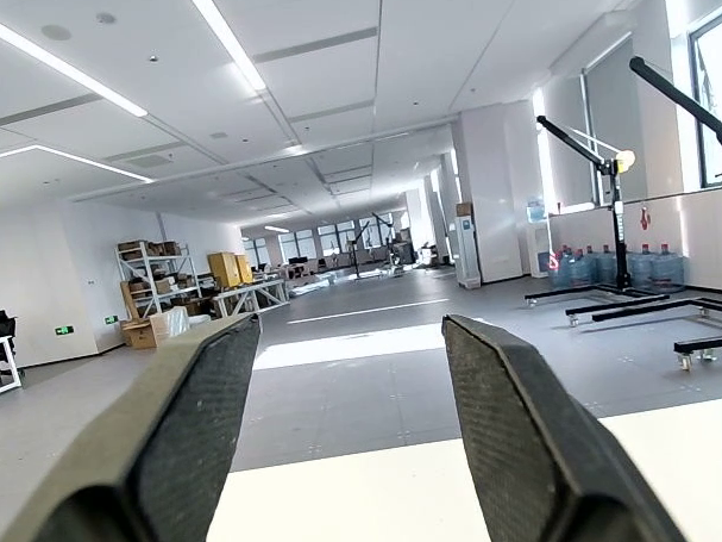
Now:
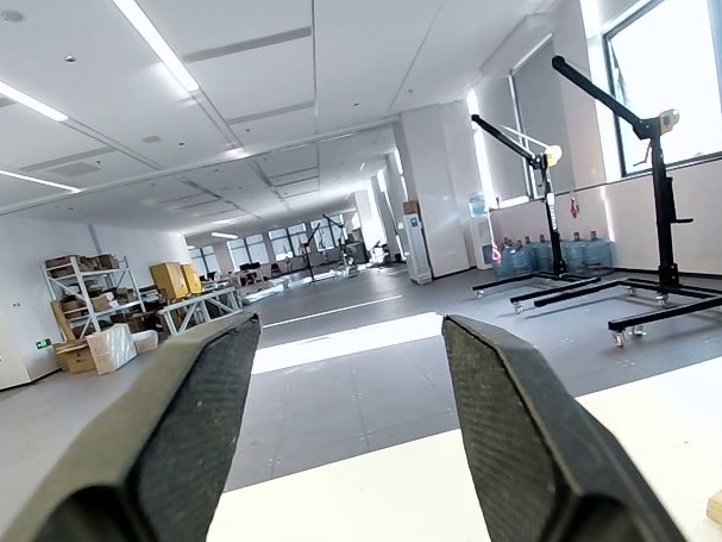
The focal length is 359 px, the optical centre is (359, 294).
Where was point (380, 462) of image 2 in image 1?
[431, 458]
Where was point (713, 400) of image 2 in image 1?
out of view
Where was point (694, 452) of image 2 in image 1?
out of view
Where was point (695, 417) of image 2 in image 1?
out of view
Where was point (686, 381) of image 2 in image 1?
out of view
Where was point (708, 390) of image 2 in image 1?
out of view
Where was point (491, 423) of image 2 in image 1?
on the gripper
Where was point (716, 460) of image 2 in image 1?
out of view
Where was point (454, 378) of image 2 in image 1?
on the gripper
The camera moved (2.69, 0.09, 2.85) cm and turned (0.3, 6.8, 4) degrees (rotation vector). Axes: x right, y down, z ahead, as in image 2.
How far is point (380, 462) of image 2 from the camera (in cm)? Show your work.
Same point in image 1: (431, 458)
Lens distortion: small
With the camera's turn undone = (431, 458) rotated by (-0.3, -6.8, -4) degrees = (399, 453)
Shift in x = 399 - 380 = 19 px
Pixels from centre = 399 - 359 = 40 px
Depth = (focal length * move right - pixels from centre * move ahead) / shift = (359 * 2.69 - 40 * 2.85) / 19 = (965.71 - 114) / 19 = 851.71 / 19 = 44.8 cm
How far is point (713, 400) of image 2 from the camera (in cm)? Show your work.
Same point in image 1: out of view, so can't triangulate
Depth: about 40.4 cm
